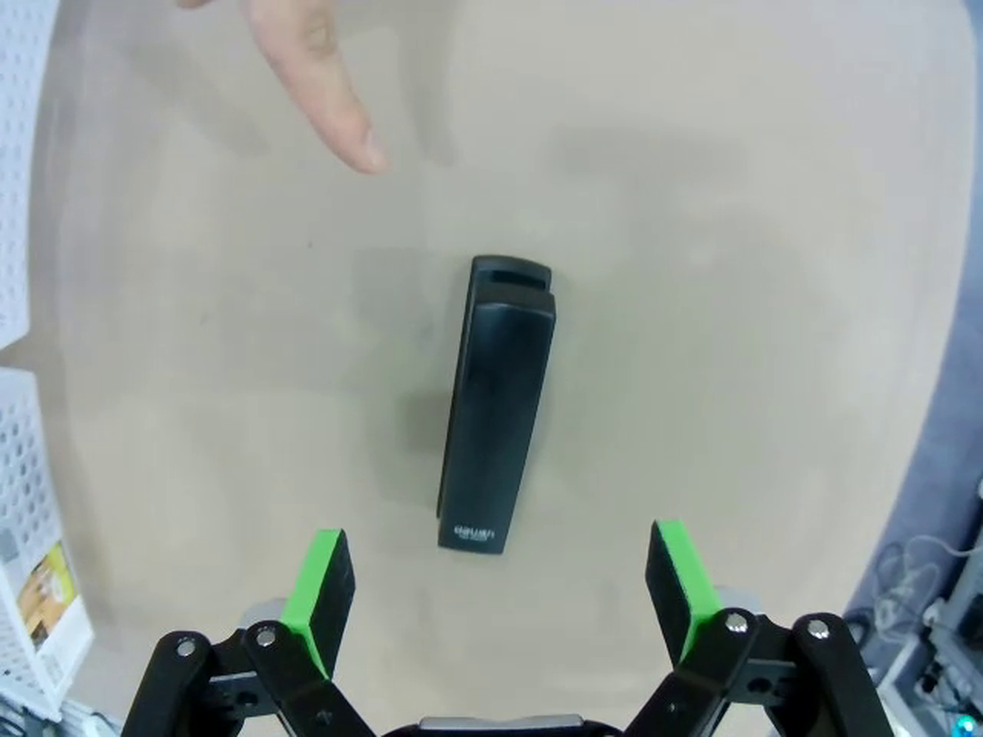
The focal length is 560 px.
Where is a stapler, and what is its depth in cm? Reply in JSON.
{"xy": [496, 407], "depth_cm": 18.9}
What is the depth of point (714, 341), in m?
0.23
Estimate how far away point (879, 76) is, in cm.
19.8
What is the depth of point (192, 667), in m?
0.08
